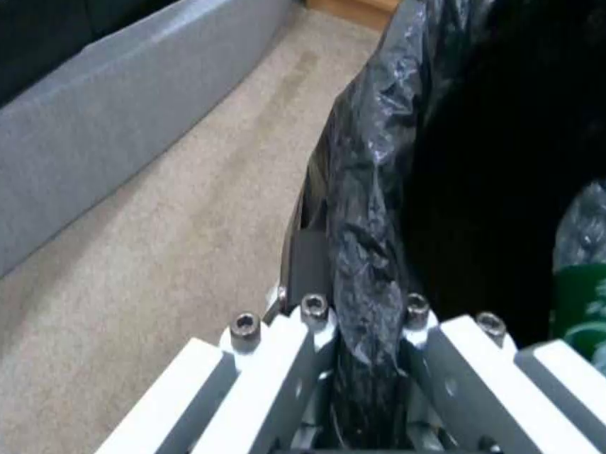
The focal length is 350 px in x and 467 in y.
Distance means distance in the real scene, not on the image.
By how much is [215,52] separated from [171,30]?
0.12 meters

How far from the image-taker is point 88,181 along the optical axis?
0.57 meters

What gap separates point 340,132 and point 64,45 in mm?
527

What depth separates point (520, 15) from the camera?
14.5 cm

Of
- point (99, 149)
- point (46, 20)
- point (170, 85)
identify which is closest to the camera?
point (46, 20)

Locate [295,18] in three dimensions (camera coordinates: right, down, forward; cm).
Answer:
(-2.2, -47.1, 103.5)

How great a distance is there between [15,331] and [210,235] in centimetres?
28.1

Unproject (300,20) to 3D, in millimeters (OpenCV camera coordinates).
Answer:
(-5, -463, 1028)

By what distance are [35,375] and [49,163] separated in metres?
0.22

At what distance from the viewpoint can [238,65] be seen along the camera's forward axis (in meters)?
0.80

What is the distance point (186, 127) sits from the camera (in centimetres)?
71.9

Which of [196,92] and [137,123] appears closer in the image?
[137,123]

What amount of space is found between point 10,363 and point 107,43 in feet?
1.20

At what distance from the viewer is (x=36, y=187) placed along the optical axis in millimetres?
507

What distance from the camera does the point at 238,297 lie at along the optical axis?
0.54 metres

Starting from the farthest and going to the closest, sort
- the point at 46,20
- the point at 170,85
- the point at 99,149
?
the point at 170,85 → the point at 99,149 → the point at 46,20

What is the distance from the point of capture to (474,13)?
0.444 ft

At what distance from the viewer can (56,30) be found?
0.47 metres

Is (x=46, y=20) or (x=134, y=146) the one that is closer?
(x=46, y=20)

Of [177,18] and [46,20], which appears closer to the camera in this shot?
[46,20]

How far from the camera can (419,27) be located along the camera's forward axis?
13.1cm

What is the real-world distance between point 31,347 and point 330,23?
0.93m

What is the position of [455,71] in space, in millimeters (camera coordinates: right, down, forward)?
(64, -49, 142)
